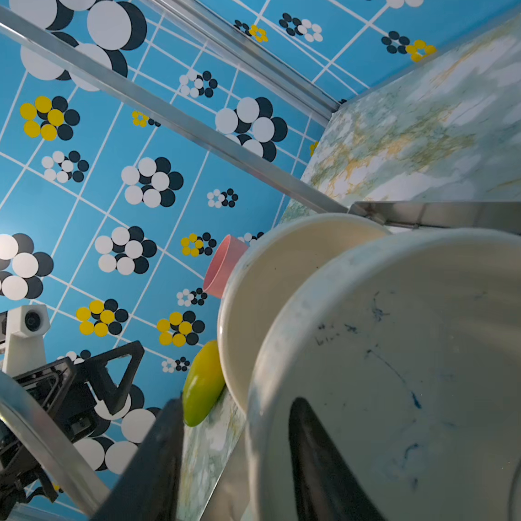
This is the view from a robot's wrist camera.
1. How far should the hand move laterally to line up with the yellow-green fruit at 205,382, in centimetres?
3.3 centimetres to the left, roughly.
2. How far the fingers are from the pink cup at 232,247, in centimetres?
Approximately 29.2 centimetres.
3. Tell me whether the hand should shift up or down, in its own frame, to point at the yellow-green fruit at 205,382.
The gripper should go down.
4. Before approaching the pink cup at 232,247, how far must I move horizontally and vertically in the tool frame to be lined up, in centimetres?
The gripper should go 0.5 centimetres to the right and 9.0 centimetres down.
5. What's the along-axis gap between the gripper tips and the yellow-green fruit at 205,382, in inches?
The yellow-green fruit at 205,382: 10.1 inches.
